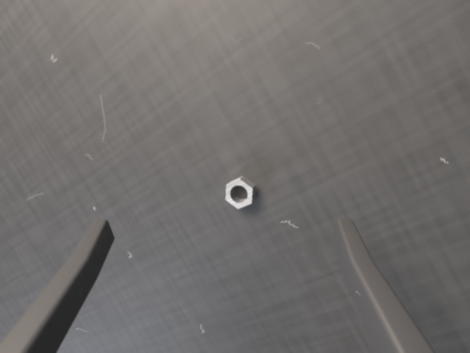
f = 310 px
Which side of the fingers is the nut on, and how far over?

Right by 0.6 cm

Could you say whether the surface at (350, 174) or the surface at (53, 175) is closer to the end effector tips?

The surface at (350, 174)

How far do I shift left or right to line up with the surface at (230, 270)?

Right by 0.3 cm

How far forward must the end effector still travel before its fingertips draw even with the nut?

4.3 cm

